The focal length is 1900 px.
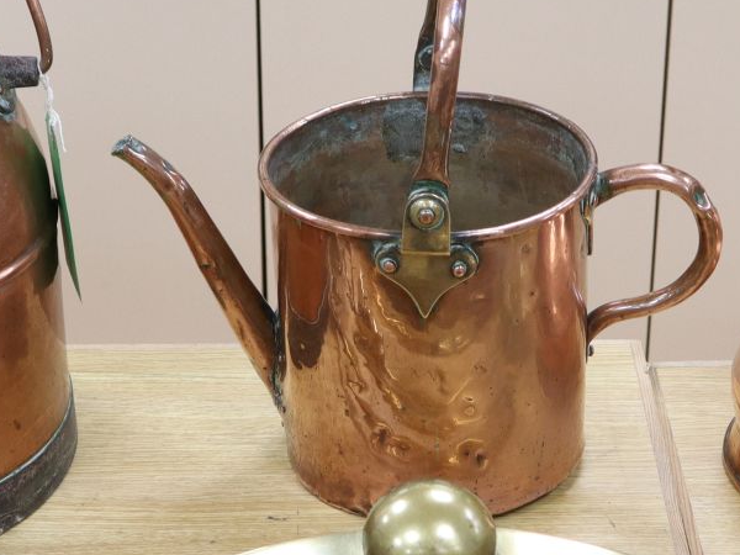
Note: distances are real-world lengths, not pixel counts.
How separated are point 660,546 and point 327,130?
0.31m

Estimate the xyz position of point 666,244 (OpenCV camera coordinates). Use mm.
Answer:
(395, -43, 2523)

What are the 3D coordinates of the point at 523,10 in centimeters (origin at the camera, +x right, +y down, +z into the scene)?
(19, -33, 233)

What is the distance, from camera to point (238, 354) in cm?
131

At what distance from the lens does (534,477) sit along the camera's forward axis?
3.66 ft

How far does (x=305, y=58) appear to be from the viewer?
2.39 meters

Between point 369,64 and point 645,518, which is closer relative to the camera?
point 645,518

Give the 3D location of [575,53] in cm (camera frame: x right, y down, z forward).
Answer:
(26, -28, 237)

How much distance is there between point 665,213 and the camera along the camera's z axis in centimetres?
249

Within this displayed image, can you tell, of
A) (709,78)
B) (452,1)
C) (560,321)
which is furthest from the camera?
(709,78)

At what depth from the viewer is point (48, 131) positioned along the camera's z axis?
1084 mm

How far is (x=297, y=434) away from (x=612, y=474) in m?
0.20

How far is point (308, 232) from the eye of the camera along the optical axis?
102 cm

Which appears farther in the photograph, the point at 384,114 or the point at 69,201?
the point at 69,201

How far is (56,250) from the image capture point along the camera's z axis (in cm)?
111

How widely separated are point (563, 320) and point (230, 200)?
4.86 ft

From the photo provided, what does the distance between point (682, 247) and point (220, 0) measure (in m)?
0.69

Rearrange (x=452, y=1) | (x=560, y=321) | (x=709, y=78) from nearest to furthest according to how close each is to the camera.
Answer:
(x=452, y=1) → (x=560, y=321) → (x=709, y=78)

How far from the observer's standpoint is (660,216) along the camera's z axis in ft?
8.17

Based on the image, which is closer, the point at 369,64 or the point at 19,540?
the point at 19,540

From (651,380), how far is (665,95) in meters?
1.15

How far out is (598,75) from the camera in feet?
7.81

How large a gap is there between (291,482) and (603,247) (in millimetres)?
1413
